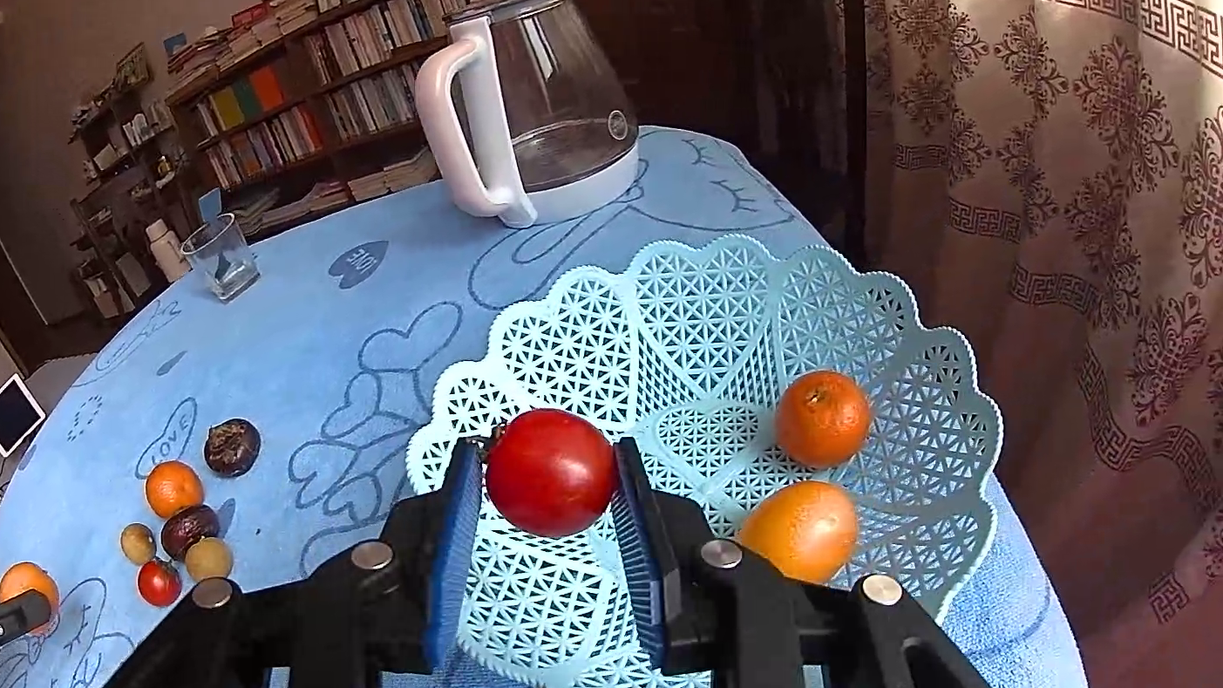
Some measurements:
Q1. Reading the image line by line, starting at the top like a page of text, which of the small red tomato near (548, 479) or the kettle near (548, 148) comes later?
A1. the small red tomato

Q2. Suppose the small red tomato near (548, 479) gets carried past the tan round fruit near (209, 557) to its far side. Would it go right or left across the image?
A2. left

Q3. If only a small saucer is free to put one down on, which would fit on it less easily, the small red tomato near (548, 479) or the kettle near (548, 148)?
A3. the kettle

Q4. Which way would a fan aimed from the tan round fruit near (209, 557) at the small red tomato near (548, 479) push the air, right or left as seen by the camera?
A4. right

Q5. Which should you avoid if you want the smaller object, the kettle near (548, 148) or the small red tomato near (548, 479)?
A5. the kettle

